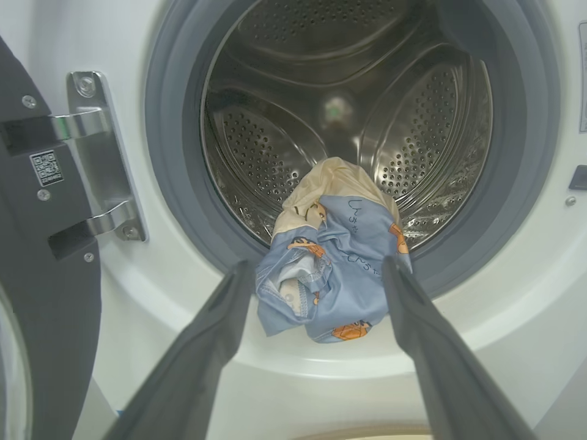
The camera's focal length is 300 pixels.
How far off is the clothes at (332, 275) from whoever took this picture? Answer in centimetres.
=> I'd say 29.4 cm.
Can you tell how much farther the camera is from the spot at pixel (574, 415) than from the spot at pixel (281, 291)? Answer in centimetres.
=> It's 19.2 cm deeper.
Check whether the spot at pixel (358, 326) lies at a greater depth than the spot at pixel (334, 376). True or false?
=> False
